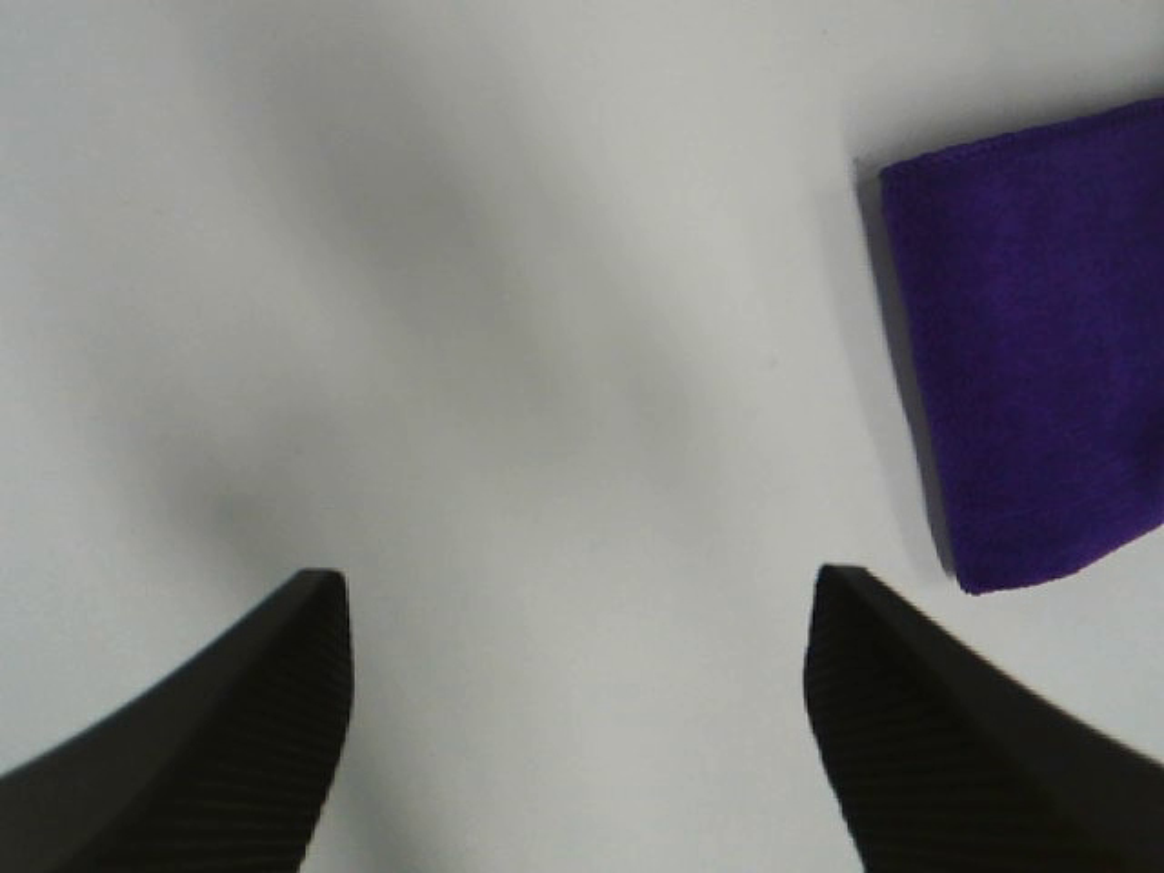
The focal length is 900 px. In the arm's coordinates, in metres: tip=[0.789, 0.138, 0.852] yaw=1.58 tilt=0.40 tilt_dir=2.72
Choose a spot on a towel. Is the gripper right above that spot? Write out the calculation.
Towel: pixel (1035, 346)
Spot straight below the gripper: (489, 508)
Error right in the picture ≈ 0.159 m
Error up in the picture ≈ 0.048 m
Picture right, in the arm's axes = (cos(yaw), sin(yaw)) = (cos(1.58), sin(1.58)) = (-0.009, 1.000)
Picture up, in the arm's axes = (-sin(yaw), cos(yaw)) = (-1.000, -0.009)
Move = error right * picture right + error up * picture up = 0.159 * (-0.009, 1.000) + 0.048 * (-1.000, -0.009) = (-0.049, 0.159) m
Goal = tip + move = (0.789, 0.138) + (-0.049, 0.159) = (0.740, 0.297) m
Distance to move = sqrt((-0.049)^2 + 0.159^2) = 0.166 m
Lined up (within 0.02 m)? 0.166 >= 0.02, so no
